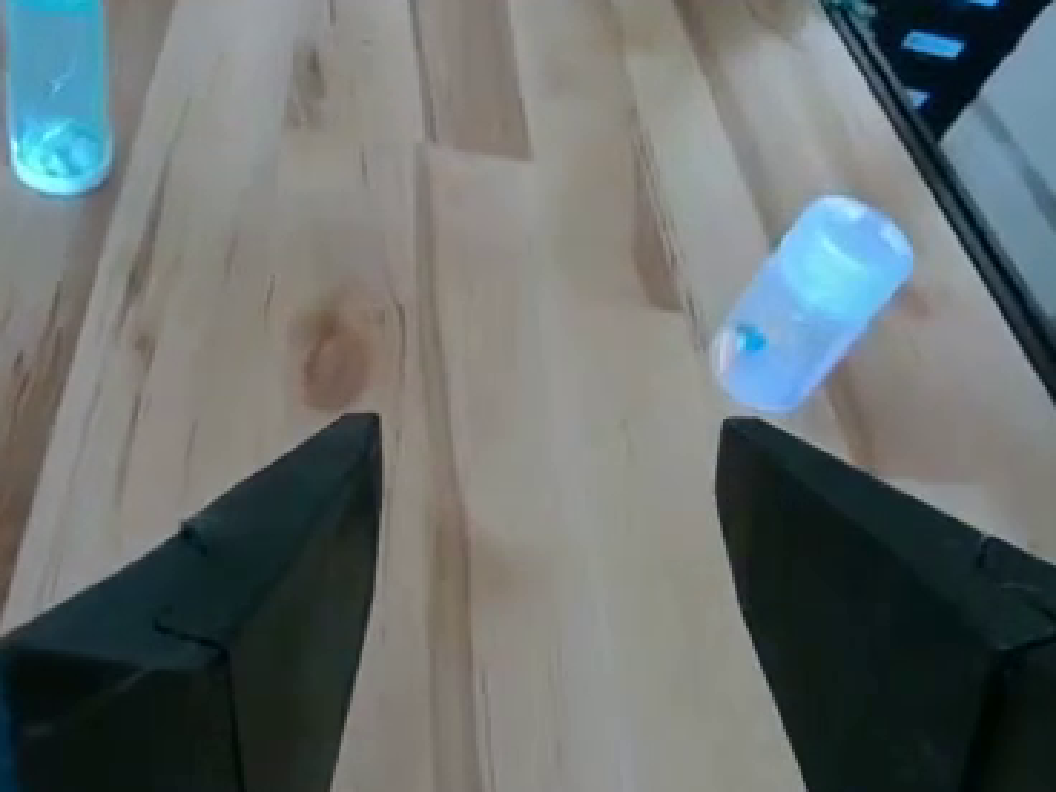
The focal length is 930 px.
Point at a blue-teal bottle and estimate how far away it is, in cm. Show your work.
Position in the image: (58, 124)
Edge pixels: (6, 79), (103, 72)
Size in the image = √((103 - 6)² + (79 - 72)²) = 97 px
Real size ≈ 2.5 cm
Depth = focal length · real size / size in the image = 930 · 2.5 / 97 = 24.0 cm
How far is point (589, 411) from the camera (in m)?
0.259
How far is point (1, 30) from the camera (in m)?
0.300
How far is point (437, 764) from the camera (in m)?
0.185
